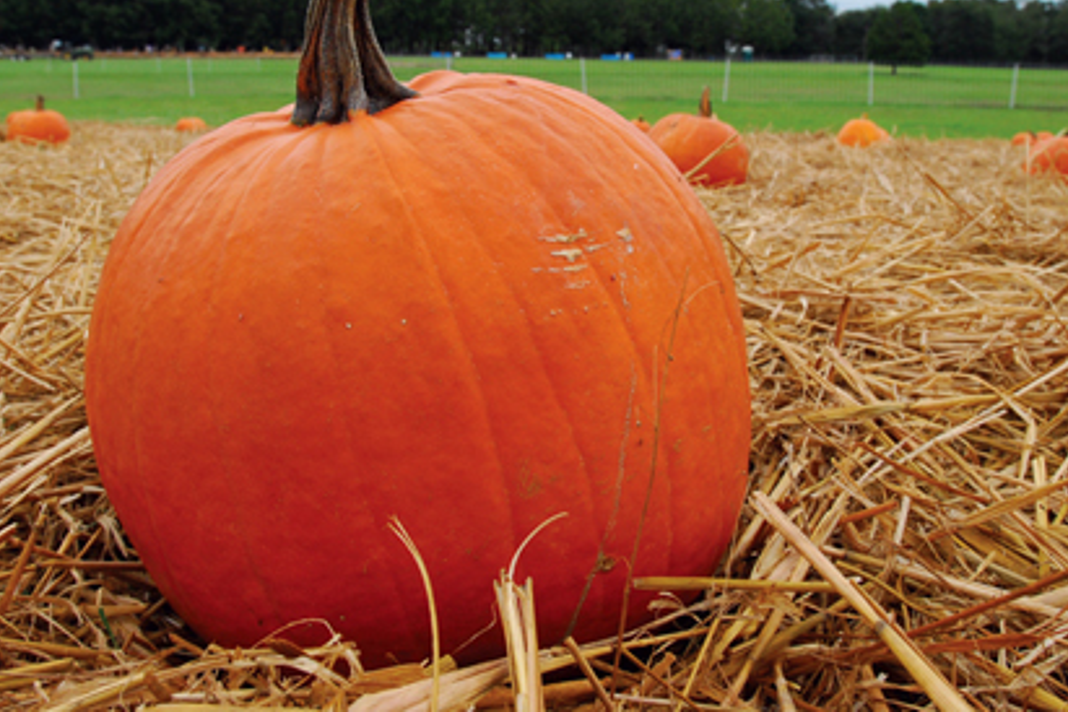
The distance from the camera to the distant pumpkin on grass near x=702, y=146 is 2.61 m.
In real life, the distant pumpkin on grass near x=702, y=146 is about 0.28 m long.
